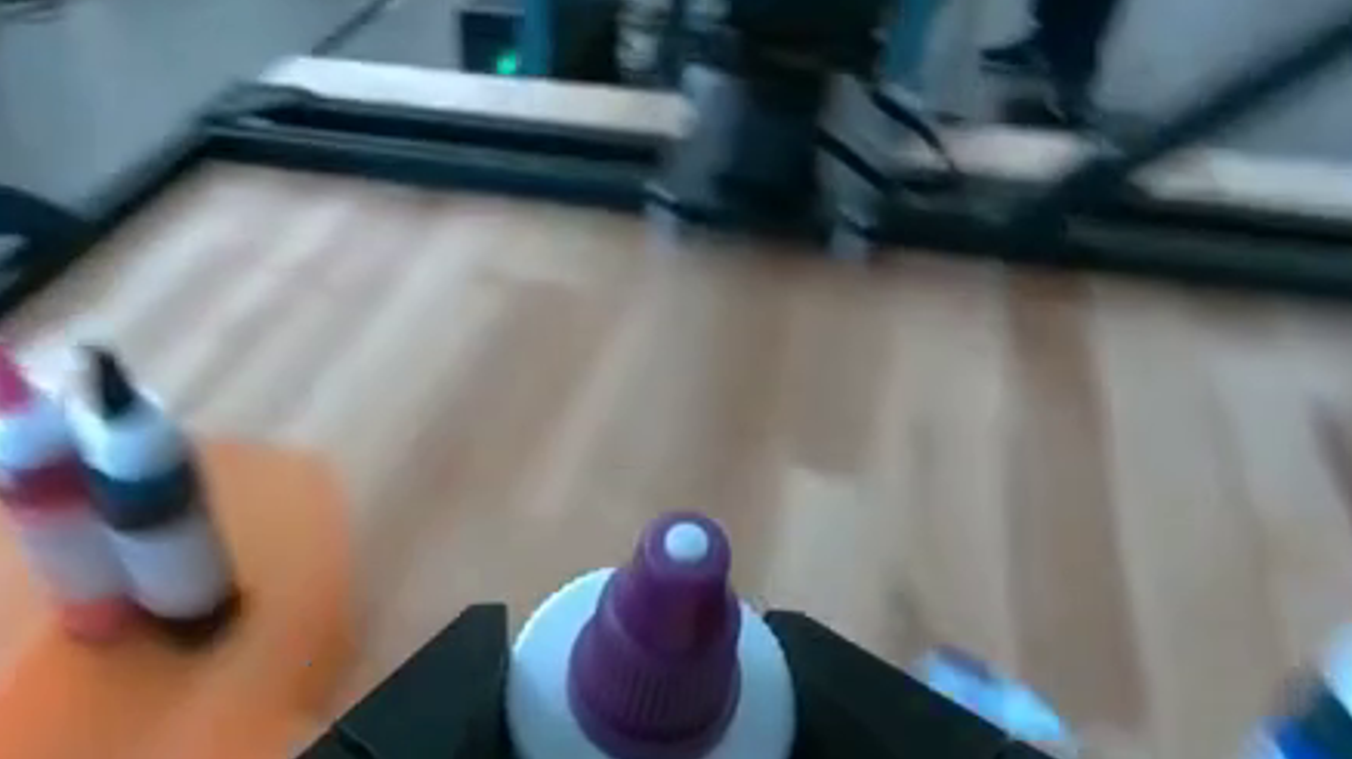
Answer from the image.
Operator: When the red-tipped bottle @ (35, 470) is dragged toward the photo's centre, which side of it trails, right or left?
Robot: left
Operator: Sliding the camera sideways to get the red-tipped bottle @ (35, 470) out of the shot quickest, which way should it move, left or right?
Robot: right
